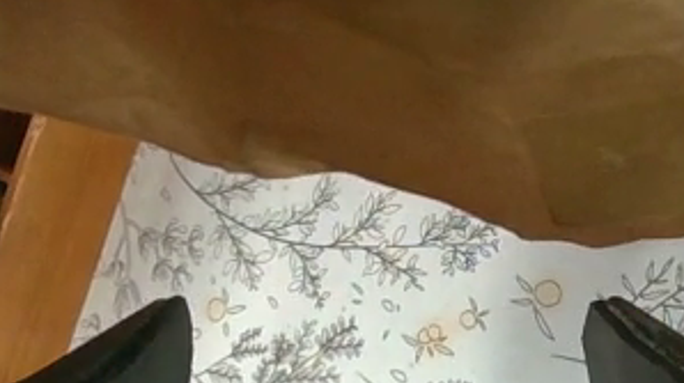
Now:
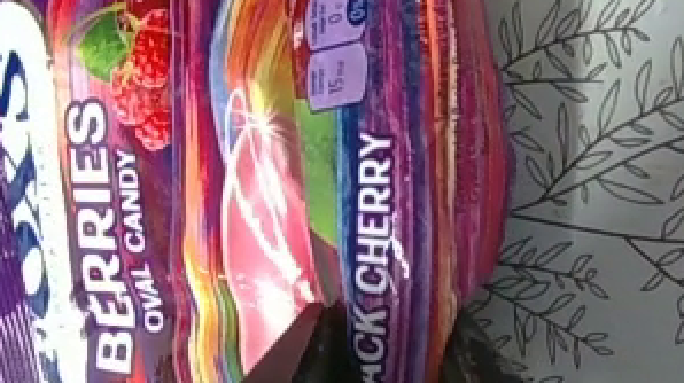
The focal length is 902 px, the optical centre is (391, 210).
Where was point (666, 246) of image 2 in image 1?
out of view
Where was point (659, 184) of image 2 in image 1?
out of view
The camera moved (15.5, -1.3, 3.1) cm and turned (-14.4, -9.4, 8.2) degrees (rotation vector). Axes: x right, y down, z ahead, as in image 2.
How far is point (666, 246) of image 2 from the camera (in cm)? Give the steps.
Same point in image 1: out of view, so can't triangulate
Depth ≈ 13.0 cm
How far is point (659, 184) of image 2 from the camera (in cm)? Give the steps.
Same point in image 1: out of view, so can't triangulate
Depth ≈ 13.0 cm
